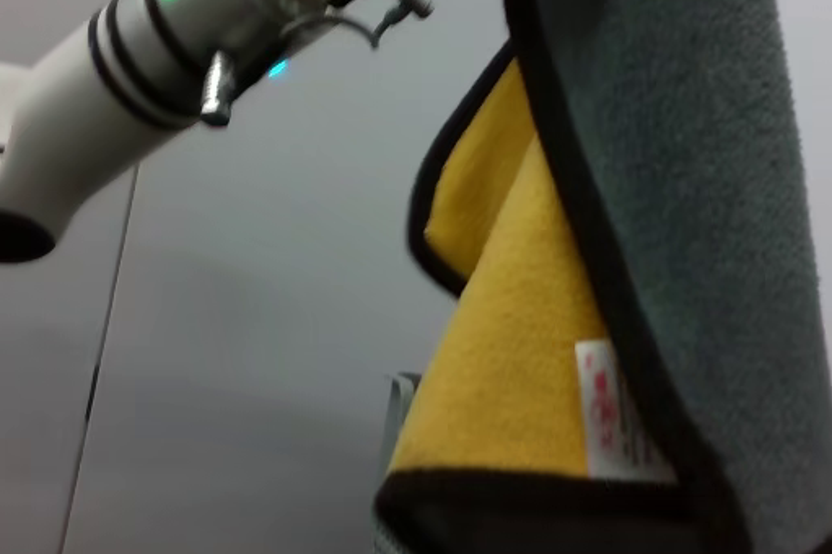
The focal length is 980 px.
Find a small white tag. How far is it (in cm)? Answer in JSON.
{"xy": [621, 450], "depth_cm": 19.5}
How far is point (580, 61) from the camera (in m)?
0.218
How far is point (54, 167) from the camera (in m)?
0.396
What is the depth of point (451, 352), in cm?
22.1
